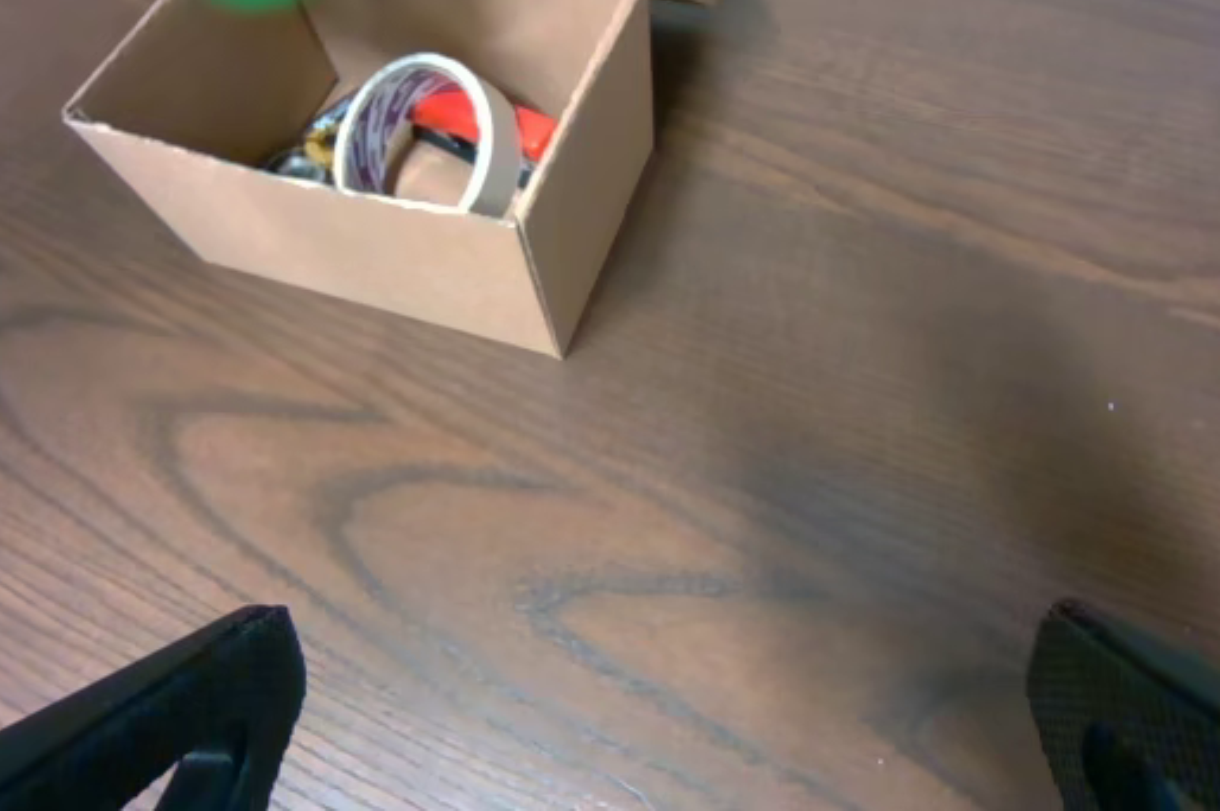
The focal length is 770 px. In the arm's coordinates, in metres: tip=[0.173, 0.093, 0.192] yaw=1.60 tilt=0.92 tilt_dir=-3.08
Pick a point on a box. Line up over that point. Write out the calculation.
Box: at (217, 79)
Going straight down, the gripper lands at: (683, 749)
Error right in the picture: about -0.208 m
Error up in the picture: about 0.267 m
Picture right, in the arm's axes = (cos(yaw), sin(yaw)) = (cos(1.60), sin(1.60)) = (-0.029, 1.000)
Picture up, in the arm's axes = (-sin(yaw), cos(yaw)) = (-1.000, -0.029)
Move = error right * picture right + error up * picture up = -0.208 * (-0.029, 1.000) + 0.267 * (-1.000, -0.029) = (-0.261, -0.216) m
Goal = tip + move = (0.173, 0.093) + (-0.261, -0.216) = (-0.088, -0.123) m
Distance to move = sqrt((-0.261)^2 + (-0.216)^2) = 0.339 m
Lined up already (within 0.02 m)? 0.339 >= 0.02, so no
